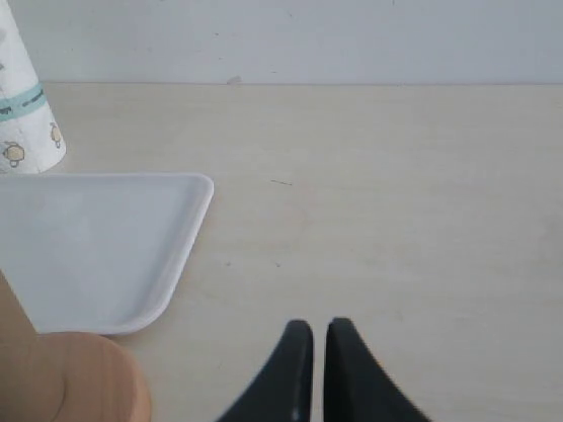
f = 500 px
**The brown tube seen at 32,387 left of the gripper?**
yes

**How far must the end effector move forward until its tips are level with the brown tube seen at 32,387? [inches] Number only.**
4.3

